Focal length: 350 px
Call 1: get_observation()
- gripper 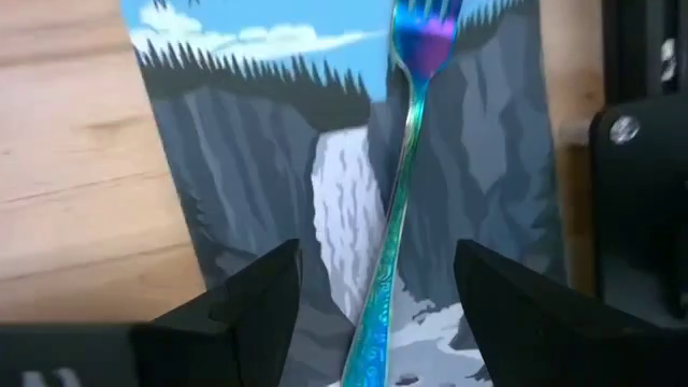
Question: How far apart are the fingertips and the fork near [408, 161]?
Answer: approx. 4.6 cm

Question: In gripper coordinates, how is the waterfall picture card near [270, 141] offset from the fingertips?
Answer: left by 3.9 cm, up by 2.8 cm, forward by 3.6 cm

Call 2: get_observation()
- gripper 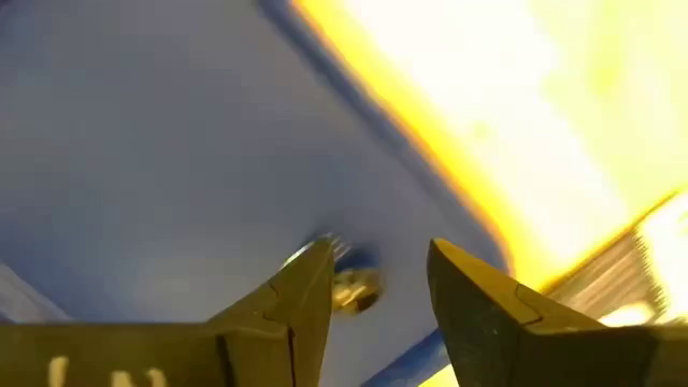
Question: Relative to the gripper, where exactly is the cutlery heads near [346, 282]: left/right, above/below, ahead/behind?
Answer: left by 0.9 cm, down by 11.0 cm, forward by 14.5 cm

